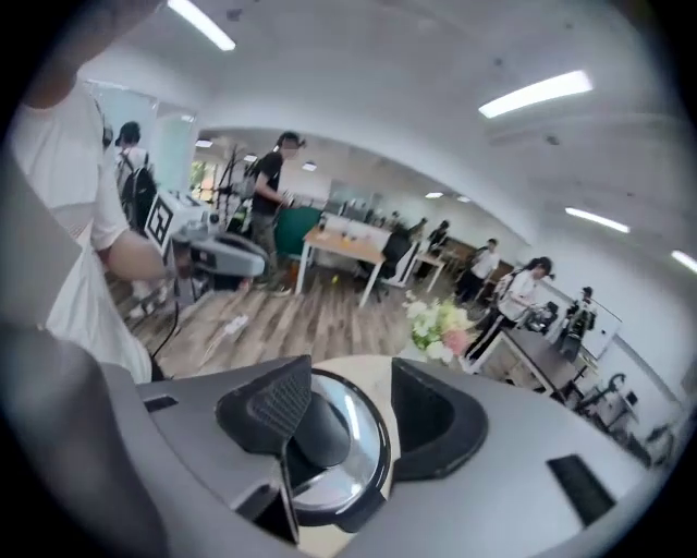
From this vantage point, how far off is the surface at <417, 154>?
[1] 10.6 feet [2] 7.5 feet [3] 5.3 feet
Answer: 2
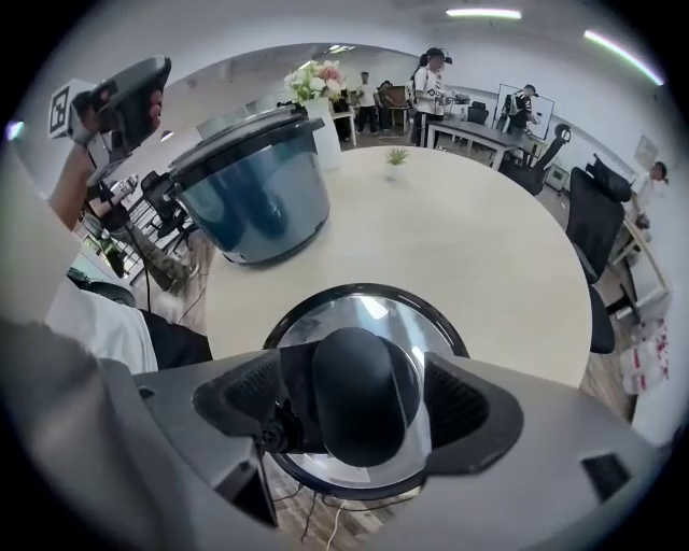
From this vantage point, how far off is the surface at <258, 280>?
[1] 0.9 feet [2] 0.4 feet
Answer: 1
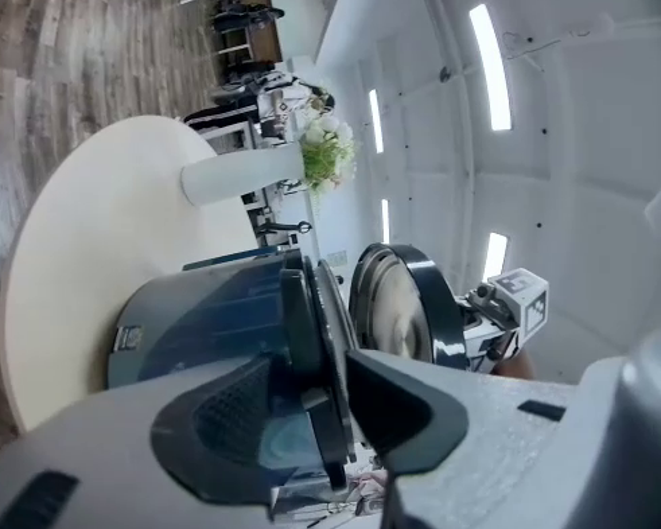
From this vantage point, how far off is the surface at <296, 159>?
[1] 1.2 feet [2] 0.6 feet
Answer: 1
